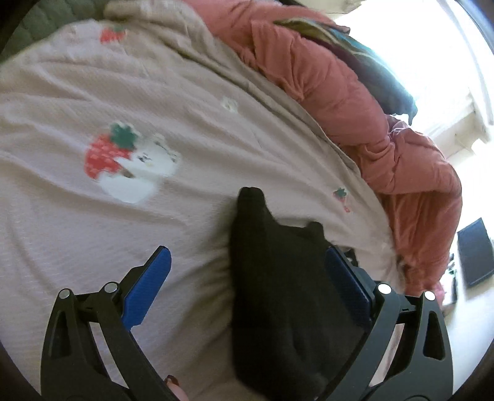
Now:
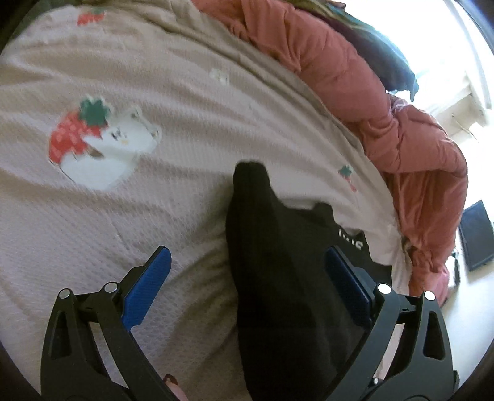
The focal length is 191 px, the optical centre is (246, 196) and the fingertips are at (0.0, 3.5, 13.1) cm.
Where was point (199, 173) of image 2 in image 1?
[211, 195]
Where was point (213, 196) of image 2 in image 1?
[221, 214]
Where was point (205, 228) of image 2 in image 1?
[213, 239]
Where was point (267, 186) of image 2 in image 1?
[264, 207]
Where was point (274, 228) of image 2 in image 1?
[269, 241]
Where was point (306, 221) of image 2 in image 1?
[298, 237]
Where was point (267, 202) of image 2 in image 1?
[262, 220]
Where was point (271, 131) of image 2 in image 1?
[273, 157]
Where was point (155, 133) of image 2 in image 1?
[175, 158]
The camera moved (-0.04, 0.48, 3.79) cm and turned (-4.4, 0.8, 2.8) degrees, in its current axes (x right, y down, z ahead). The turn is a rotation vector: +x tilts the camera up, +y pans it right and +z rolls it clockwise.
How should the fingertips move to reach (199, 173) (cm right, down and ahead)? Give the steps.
Same point in image 1: (211, 195)
Lens distortion: small
Without the rotation = (211, 195) rotated by (4.4, -0.8, -2.8) degrees = (208, 182)
Parallax in x = 208 - 199 = 9 px, too small to triangulate
Depth by eye ≈ 15.8 cm
Right of the camera = (x - centre x) * depth / focal length = (199 - 246) * 15.8 / 191 = -3.9 cm
Down from the camera = (y - centre y) * depth / focal length = (173 - 196) * 15.8 / 191 = -1.9 cm
From the fingertips = (right, down, depth) - fingertips = (-3.9, -1.9, 15.8) - (0.0, 3.5, 13.1) = (-3.9, -5.4, 2.7) cm
Between the fingers? no
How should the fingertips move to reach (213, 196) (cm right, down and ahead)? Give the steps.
Same point in image 1: (221, 214)
Lens distortion: small
Without the rotation = (221, 214) rotated by (4.4, -0.8, -2.8) degrees = (219, 201)
Parallax in x = 219 - 213 = 6 px, too small to triangulate
Depth by eye ≈ 15.8 cm
Right of the camera = (x - centre x) * depth / focal length = (213 - 246) * 15.8 / 191 = -2.7 cm
Down from the camera = (y - centre y) * depth / focal length = (196 - 196) * 15.8 / 191 = 0.0 cm
From the fingertips = (right, down, depth) - fingertips = (-2.7, 0.0, 15.8) - (0.0, 3.5, 13.1) = (-2.7, -3.5, 2.7) cm
Between the fingers? no
